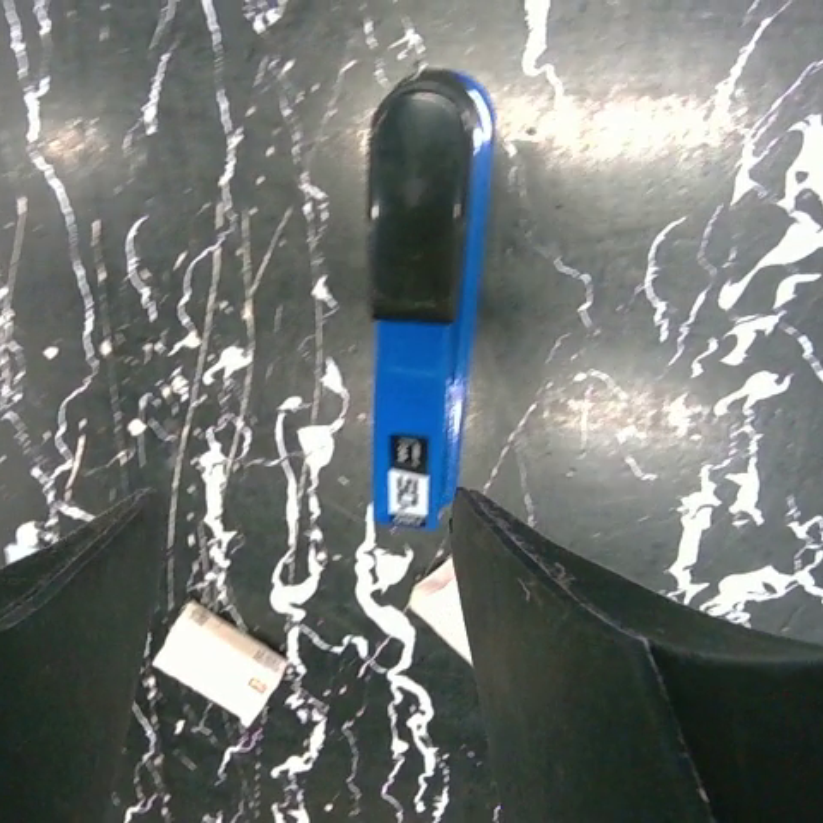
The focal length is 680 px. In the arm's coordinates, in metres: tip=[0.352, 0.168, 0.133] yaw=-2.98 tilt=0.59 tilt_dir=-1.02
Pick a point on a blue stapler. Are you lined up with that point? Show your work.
Blue stapler: at (432, 138)
Where the gripper would land: (365, 408)
Offset right in the image ≈ 0.019 m
Offset up in the image ≈ 0.080 m
Image right, in the arm's axes = (cos(yaw), sin(yaw)) = (cos(-2.98), sin(-2.98)) = (-0.987, -0.161)
Image up, in the arm's axes = (-sin(yaw), cos(yaw)) = (0.161, -0.987)
Move = offset right * image right + offset up * image up = 0.019 * (-0.987, -0.161) + 0.080 * (0.161, -0.987) = (-0.006, -0.082) m
New position = tip + move = (0.352, 0.168) + (-0.006, -0.082) = (0.346, 0.086) m
Length of the move = sqrt((-0.006)^2 + (-0.082)^2) = 0.082 m
Lined up (within 0.02 m)? 0.082 >= 0.02, so no
